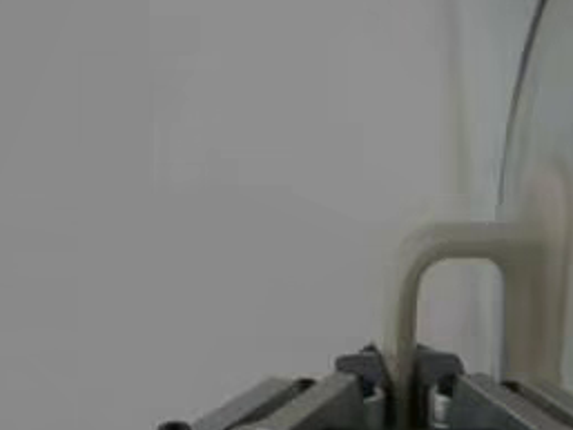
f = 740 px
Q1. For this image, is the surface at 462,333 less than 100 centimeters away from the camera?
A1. Yes.

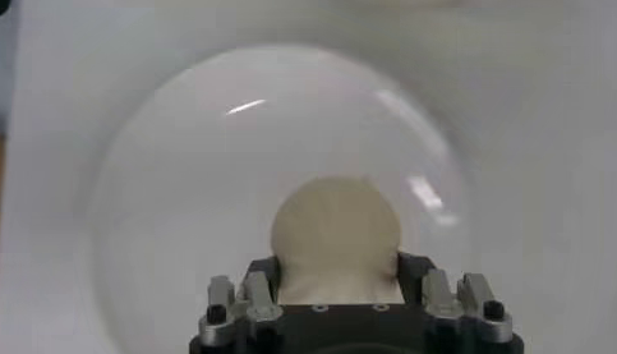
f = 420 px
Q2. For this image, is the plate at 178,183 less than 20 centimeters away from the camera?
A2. No.

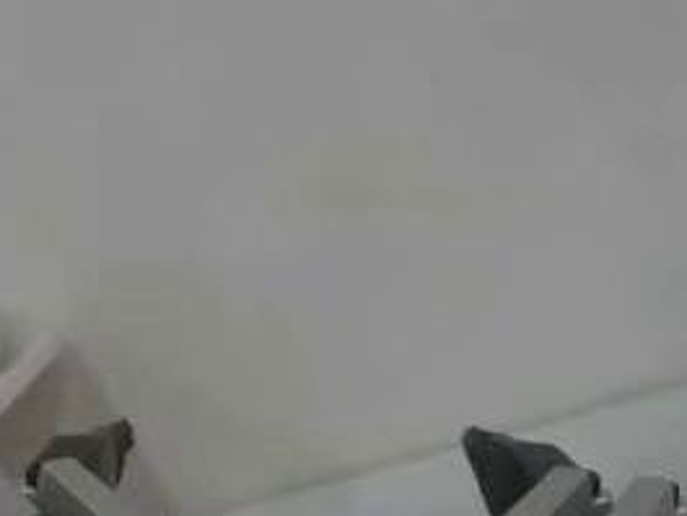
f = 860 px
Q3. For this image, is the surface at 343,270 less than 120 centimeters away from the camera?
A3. Yes.

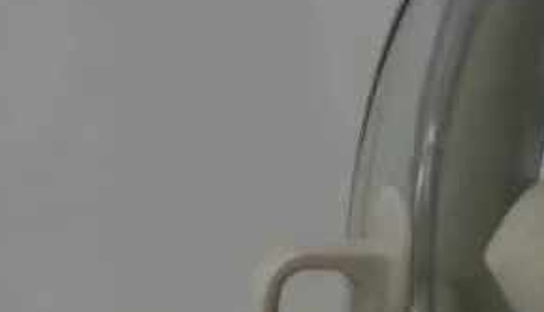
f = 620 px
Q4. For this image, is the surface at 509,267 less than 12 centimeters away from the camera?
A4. No.

